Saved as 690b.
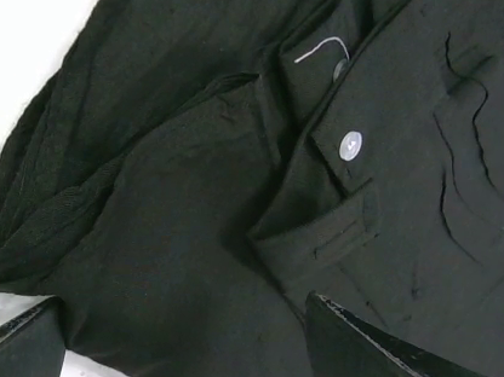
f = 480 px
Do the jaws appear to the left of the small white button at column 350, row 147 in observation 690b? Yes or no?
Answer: Yes
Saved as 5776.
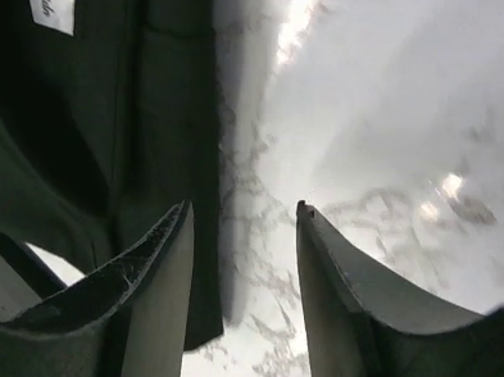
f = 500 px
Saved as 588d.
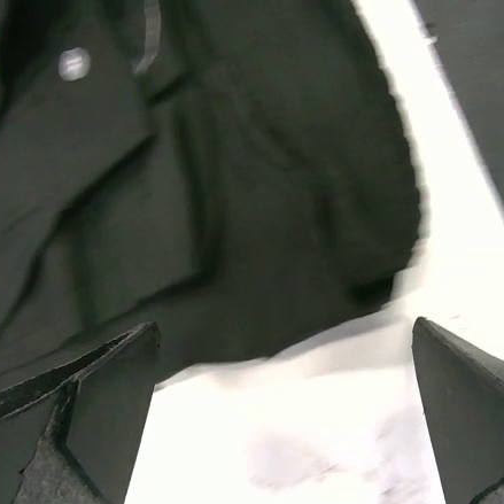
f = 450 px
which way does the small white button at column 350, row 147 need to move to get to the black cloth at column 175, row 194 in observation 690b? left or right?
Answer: Left
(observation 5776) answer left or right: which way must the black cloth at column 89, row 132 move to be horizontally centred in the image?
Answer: Right
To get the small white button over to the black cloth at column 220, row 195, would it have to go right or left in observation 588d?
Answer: Right
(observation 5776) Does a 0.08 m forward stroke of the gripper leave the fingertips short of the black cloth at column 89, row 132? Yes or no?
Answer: No
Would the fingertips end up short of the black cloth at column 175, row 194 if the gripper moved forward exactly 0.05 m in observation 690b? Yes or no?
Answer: No
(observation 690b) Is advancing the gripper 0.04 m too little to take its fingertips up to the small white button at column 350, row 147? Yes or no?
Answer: Yes
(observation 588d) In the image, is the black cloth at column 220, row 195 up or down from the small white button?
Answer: Down
